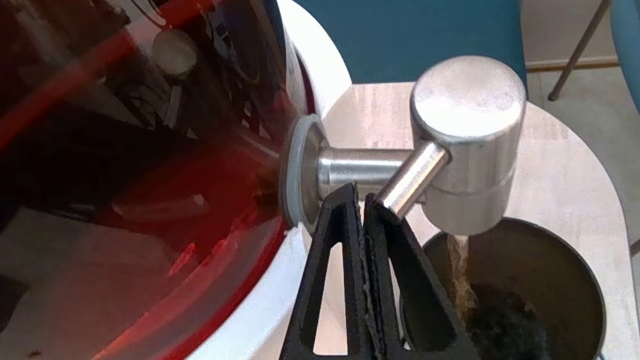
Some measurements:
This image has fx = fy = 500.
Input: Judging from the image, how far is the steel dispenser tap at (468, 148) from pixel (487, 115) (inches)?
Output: Roughly 0.3 in.
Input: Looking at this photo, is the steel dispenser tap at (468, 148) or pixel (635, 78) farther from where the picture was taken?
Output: Pixel (635, 78) is deeper.
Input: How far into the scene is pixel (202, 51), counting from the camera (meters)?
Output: Roughly 0.121 m.
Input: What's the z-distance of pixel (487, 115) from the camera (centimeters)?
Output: Its depth is about 10.8 cm.
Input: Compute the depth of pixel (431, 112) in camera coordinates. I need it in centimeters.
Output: Looks like 11.0 cm.
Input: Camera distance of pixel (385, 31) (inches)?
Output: Pixel (385, 31) sits about 40.2 in away.
